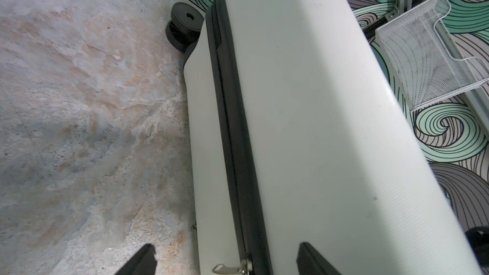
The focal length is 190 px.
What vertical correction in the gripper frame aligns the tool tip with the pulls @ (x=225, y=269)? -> down by 7.7cm
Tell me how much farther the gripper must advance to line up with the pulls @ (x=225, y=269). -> 3.4cm
